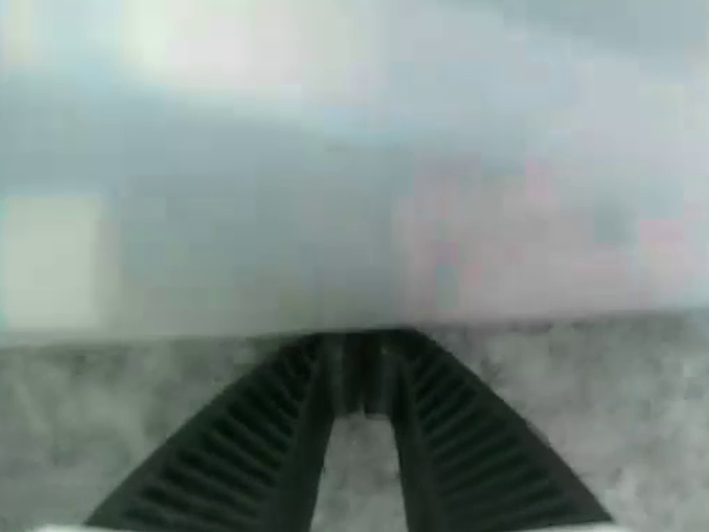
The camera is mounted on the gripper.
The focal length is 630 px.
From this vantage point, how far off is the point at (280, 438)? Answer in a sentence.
Along the camera's viewing axis, the point at (280, 438) is 10.1 centimeters out.
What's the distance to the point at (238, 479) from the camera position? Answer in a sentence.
Judging by eye, the point at (238, 479) is 9.3 centimeters from the camera.
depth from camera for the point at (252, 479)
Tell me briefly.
The point at (252, 479) is at a depth of 9.4 centimeters.
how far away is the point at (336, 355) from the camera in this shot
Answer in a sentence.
The picture puts the point at (336, 355) at a depth of 13.0 centimeters.
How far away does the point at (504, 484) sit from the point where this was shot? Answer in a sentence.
The point at (504, 484) has a depth from the camera of 9.1 centimeters.
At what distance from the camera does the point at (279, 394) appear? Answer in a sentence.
From the lens, the point at (279, 394) is about 11.2 centimeters away.
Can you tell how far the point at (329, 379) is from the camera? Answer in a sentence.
The point at (329, 379) has a depth from the camera of 12.6 centimeters.
